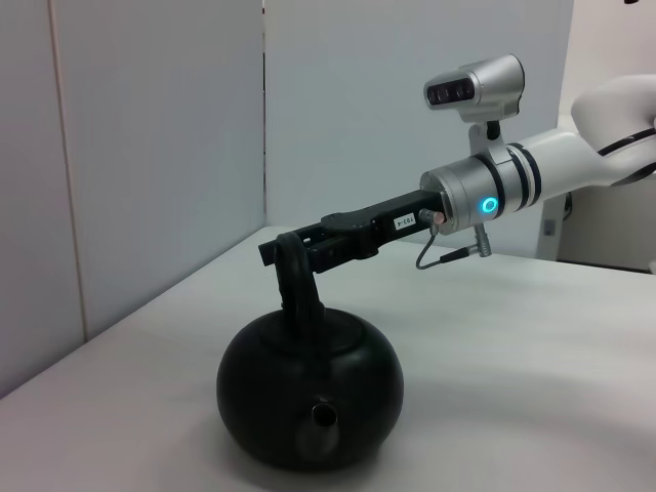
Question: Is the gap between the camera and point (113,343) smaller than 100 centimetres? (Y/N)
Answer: Y.

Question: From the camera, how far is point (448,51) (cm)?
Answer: 80.9 centimetres.

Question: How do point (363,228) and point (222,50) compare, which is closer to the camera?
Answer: Point (363,228).

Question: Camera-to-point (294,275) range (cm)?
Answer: 39.7 centimetres.

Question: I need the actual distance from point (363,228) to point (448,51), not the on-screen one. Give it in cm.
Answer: 42.0 centimetres.

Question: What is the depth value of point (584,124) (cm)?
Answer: 52.8 centimetres.

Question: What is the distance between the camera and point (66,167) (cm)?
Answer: 55.3 centimetres.

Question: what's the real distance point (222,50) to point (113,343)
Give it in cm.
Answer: 38.8 centimetres.

